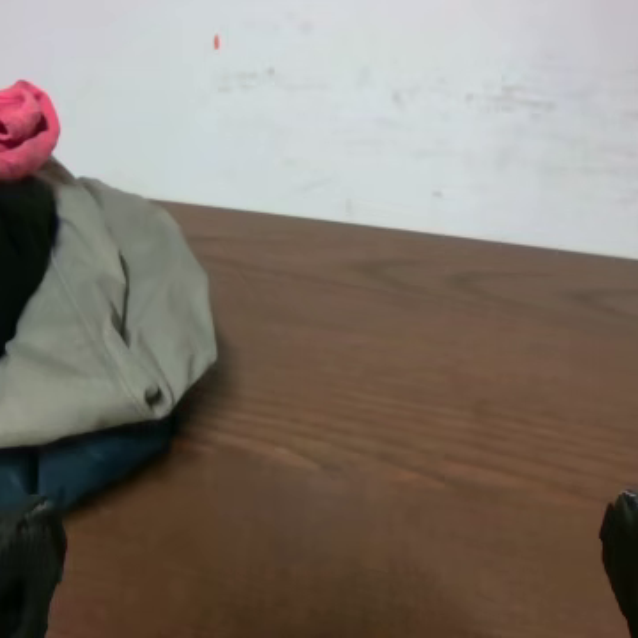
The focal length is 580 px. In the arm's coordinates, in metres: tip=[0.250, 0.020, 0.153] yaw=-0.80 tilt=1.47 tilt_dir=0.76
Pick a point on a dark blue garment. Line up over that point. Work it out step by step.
Dark blue garment: pixel (66, 470)
Spot straight below the gripper: below the image
Offset right in the image ≈ -0.107 m
Offset up in the image ≈ 0.118 m
Image right, in the arm's axes = (cos(yaw), sin(yaw)) = (cos(-0.80), sin(-0.80)) = (0.697, -0.717)
Image up, in the arm's axes = (-sin(yaw), cos(yaw)) = (0.717, 0.697)
Move = offset right * image right + offset up * image up = -0.107 * (0.697, -0.717) + 0.118 * (0.717, 0.697) = (0.010, 0.159) m
Target = tip + move = (0.250, 0.020) + (0.010, 0.159) = (0.260, 0.179) m
Distance to move = sqrt(0.010^2 + 0.159^2) = 0.159 m
Lined up before moving (within 0.02 m)? 0.159 >= 0.02, so no
